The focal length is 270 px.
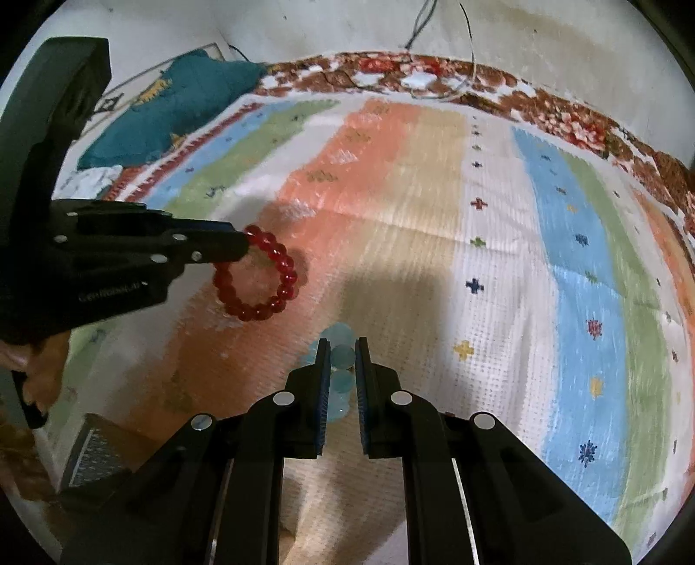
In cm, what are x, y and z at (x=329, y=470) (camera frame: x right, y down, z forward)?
(-1.1, 11.5, 13.7)

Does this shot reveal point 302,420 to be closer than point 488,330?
Yes

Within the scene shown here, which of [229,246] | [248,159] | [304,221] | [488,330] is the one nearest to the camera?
[229,246]

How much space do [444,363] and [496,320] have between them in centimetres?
5.7

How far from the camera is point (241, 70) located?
622 mm

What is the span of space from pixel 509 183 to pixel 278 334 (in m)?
0.34

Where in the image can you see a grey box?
[93,456]

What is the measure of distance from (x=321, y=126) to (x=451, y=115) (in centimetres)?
26.4

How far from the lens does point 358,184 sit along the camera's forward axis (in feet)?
1.00

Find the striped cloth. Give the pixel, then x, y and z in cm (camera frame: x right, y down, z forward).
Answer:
(500,260), at (14.4, -2.3, 22.0)

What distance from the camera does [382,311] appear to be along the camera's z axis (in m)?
0.20

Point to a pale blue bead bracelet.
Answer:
(340, 374)

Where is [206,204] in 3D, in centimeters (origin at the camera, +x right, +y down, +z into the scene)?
(-18.6, -10.7, 31.0)

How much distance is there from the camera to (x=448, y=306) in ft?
0.66

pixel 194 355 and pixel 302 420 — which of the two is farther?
pixel 194 355

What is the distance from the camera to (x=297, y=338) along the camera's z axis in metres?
0.19

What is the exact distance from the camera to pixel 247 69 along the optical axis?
635 millimetres

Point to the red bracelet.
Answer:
[277, 287]

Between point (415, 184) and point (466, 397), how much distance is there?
0.795 ft

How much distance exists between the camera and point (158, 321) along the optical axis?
0.21 metres

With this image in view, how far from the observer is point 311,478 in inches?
5.28
